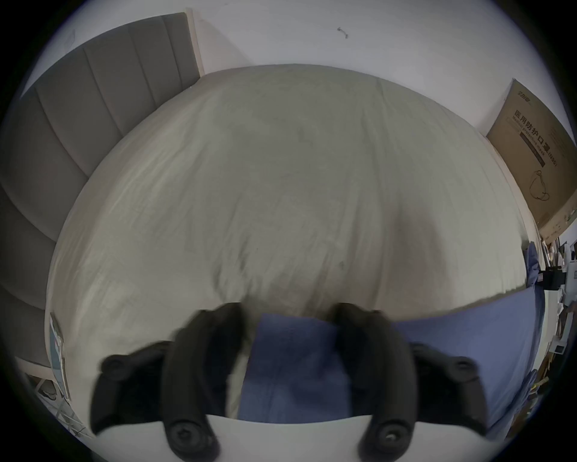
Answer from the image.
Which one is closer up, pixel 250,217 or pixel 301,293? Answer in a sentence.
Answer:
I'd say pixel 301,293.
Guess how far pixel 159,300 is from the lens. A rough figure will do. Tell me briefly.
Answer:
About 4 in.
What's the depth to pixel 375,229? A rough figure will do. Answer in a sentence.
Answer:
The depth is 5 in.
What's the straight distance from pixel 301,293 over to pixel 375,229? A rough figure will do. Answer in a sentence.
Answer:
They're about 3 in apart.
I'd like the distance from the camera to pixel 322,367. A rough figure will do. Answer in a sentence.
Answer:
The camera is 4 in from pixel 322,367.
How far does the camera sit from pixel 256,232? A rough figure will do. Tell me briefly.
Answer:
5 in from the camera.
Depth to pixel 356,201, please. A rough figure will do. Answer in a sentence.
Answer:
It's roughly 5 in from the lens.
